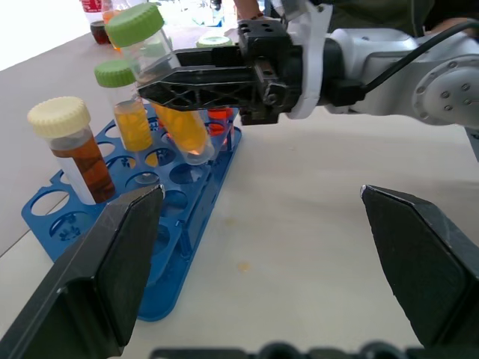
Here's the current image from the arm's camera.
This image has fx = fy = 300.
**Question:** Next: the pale cap @ (x=59, y=117) or the green cap @ (x=114, y=72), which is closer to the camera?
**Answer:** The pale cap

**Question:** Does the pale cap @ (x=59, y=117) measure less than 0.8 inches from side to side?
**Answer:** No

